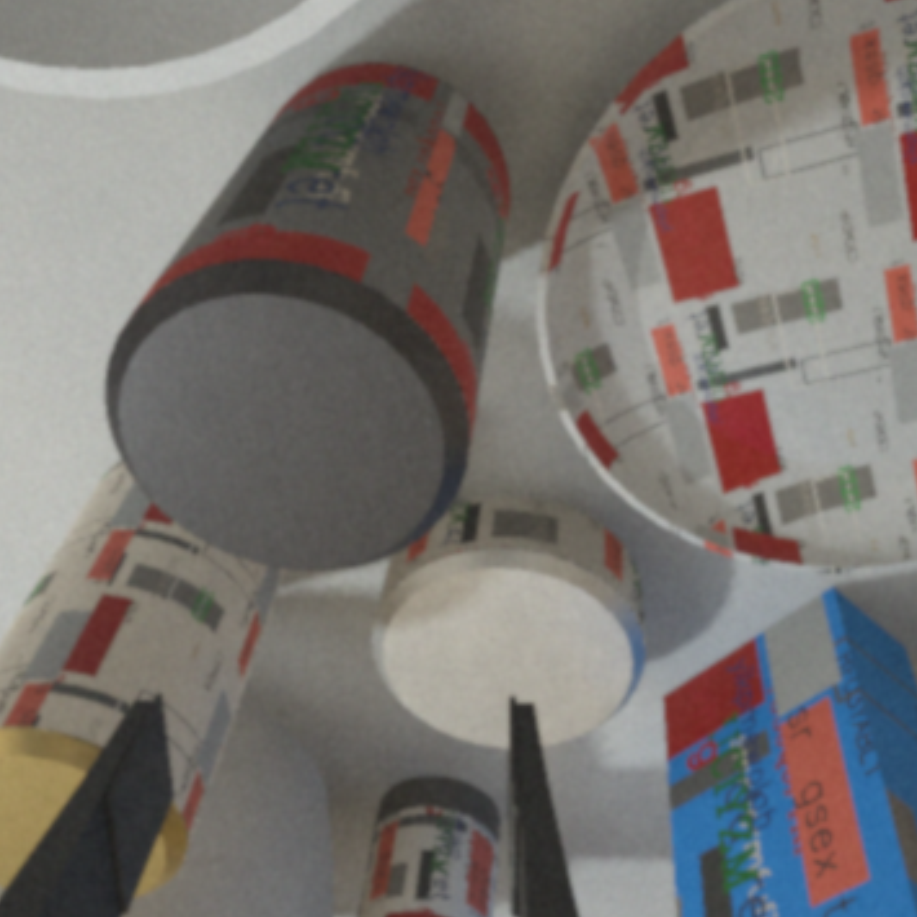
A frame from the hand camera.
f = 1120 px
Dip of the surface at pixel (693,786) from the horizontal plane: 90°
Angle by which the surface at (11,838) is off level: 0°
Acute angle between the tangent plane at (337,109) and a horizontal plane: 90°
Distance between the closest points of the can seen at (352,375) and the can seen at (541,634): 6.8 centimetres
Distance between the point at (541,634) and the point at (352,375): 16.8 centimetres
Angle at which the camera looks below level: 55°
